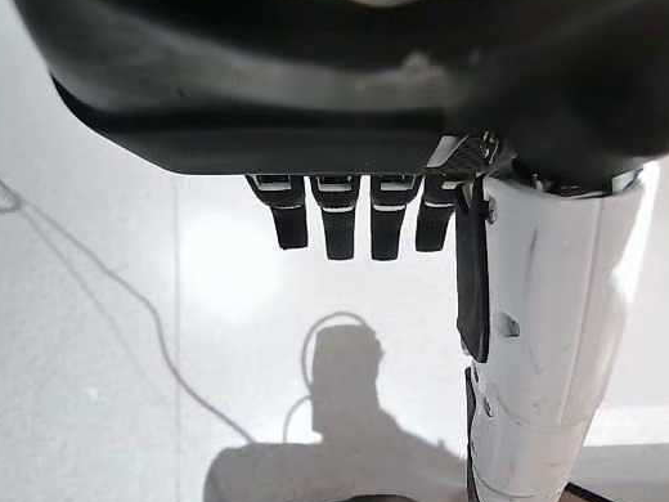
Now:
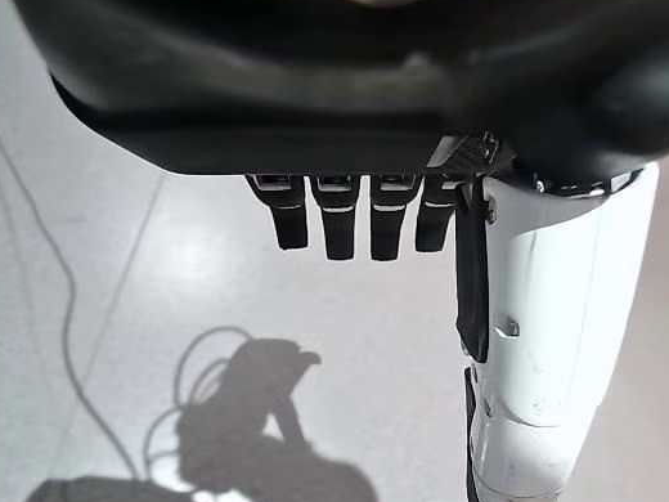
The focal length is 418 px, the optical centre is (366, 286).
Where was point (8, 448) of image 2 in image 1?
[141, 474]
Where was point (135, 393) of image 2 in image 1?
[224, 397]
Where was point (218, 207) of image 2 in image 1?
[232, 212]
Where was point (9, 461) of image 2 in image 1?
[146, 483]
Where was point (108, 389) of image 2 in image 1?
[201, 401]
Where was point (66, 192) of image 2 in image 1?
[102, 247]
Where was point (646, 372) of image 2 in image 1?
out of view
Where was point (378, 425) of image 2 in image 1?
[446, 359]
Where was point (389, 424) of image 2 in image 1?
[455, 354]
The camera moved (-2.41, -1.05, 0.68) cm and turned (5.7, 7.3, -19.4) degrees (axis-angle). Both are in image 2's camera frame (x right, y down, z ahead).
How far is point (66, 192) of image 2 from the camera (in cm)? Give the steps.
Match in image 1: (102, 247)
Lens distortion: small
With the camera's turn undone = (102, 247) rotated by (-5.7, -7.3, 19.4) degrees = (51, 185)
Parallax in x = 51 − 66 = -15 px
Pixels from centre = 51 − 366 = -315 px
Depth = (focal length × move right − pixels from centre × move ahead) ÷ parallax = (418 × (-2.41) − (-315) × 0.68) ÷ (-15) = (-1007.38 − (-214.2)) ÷ (-15) = -793.18 ÷ (-15) = 52.9 cm
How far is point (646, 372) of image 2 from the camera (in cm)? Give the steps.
Match in image 1: out of view, so can't triangulate
Depth by eye ≈ 56.3 cm
